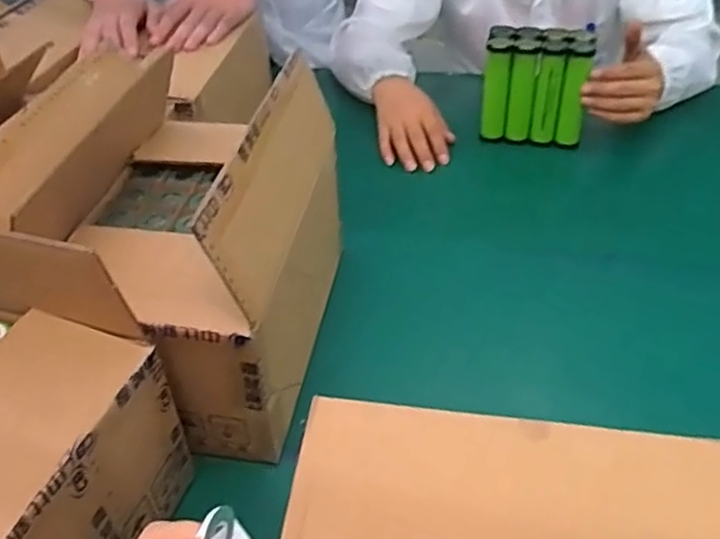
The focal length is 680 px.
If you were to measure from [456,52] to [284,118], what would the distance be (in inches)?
32.23

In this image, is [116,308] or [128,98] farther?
[128,98]

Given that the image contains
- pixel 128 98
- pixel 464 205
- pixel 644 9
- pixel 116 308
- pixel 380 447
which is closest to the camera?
pixel 380 447

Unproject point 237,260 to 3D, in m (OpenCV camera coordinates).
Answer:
(-0.084, -0.006, 0.464)

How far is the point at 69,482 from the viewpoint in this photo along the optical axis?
0.402 meters

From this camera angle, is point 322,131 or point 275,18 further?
point 275,18

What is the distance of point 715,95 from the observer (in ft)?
3.448

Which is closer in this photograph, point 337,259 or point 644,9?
point 337,259

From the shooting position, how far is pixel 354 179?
2.933 feet

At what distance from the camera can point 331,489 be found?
36.5 cm

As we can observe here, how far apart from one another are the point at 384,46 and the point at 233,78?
281 millimetres

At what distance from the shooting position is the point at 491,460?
1.233 ft

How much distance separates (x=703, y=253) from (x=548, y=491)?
540 millimetres

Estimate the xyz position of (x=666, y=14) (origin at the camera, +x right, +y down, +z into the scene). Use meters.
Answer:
(0.491, -0.408, 1.082)

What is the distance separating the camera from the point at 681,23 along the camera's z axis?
3.540 ft

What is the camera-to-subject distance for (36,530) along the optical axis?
0.379m

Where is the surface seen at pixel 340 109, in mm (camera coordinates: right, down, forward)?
(-30, -246, 1040)

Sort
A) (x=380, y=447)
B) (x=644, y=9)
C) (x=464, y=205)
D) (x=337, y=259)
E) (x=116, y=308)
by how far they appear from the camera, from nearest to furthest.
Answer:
(x=380, y=447) → (x=116, y=308) → (x=337, y=259) → (x=464, y=205) → (x=644, y=9)

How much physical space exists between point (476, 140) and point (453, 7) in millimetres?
349

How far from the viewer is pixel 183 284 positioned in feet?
1.837

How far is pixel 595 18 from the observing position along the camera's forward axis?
1163mm

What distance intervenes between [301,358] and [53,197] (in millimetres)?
254

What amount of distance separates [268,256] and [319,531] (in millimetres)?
216
